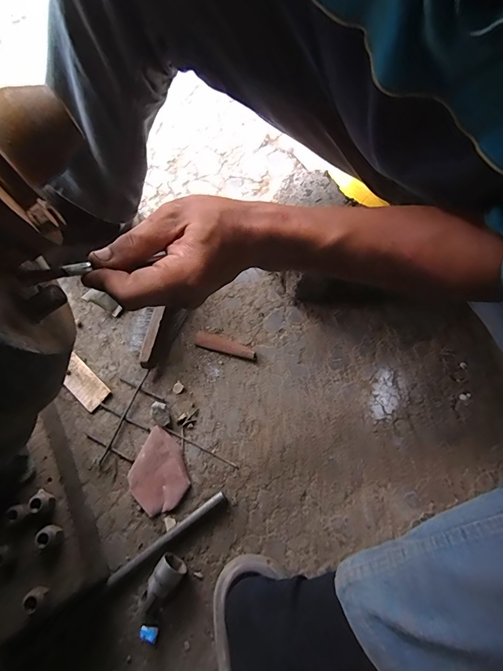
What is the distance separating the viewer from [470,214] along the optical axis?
0.950ft

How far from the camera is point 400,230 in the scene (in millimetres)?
288

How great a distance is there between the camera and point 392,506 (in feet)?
1.59

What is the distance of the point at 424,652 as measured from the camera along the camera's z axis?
0.967ft

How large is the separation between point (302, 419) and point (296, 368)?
0.08 metres

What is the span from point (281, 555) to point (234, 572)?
6.3cm

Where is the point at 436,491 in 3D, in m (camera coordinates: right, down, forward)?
(0.246, 0.207, 0.486)

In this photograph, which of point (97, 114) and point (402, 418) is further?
point (402, 418)

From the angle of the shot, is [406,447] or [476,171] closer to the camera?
[476,171]

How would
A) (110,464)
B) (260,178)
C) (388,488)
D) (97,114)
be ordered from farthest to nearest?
(260,178), (110,464), (388,488), (97,114)

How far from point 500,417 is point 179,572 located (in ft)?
1.54

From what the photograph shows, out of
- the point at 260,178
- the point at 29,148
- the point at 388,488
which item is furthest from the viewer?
the point at 260,178

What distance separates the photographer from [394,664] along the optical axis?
1.004 feet

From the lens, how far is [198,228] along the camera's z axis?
261 millimetres

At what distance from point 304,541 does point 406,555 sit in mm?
188

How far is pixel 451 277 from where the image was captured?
28.4 cm

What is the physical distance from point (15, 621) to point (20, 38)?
37.57 inches

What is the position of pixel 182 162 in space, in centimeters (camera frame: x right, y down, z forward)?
(-13.4, -33.7, 72.4)

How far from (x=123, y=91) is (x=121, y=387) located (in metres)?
0.40

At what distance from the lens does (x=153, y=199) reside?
708 mm

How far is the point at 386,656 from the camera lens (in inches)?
12.17

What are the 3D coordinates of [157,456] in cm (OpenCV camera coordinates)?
(-13.4, 17.3, 53.4)
